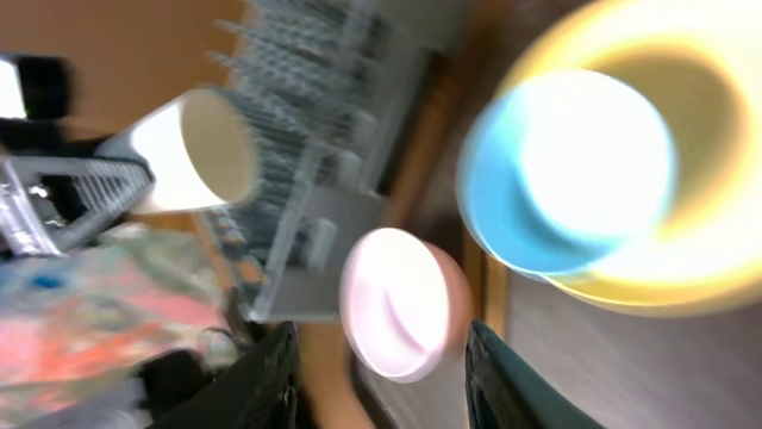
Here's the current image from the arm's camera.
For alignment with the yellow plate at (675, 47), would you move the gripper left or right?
Confirmed: right.
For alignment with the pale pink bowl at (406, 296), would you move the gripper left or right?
Confirmed: right.
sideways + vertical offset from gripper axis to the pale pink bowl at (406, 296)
It's 2.5 centimeters right and 14.7 centimeters down in the gripper's frame.
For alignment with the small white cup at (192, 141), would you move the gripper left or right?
Confirmed: left.
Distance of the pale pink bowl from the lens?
35.8 centimeters or so.
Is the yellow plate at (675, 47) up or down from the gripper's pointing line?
For pointing at the yellow plate at (675, 47), the required vertical shift in the gripper's frame is up.
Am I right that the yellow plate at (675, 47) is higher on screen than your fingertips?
Yes.
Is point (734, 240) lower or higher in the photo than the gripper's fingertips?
In the photo, point (734, 240) appears higher than the gripper's fingertips.
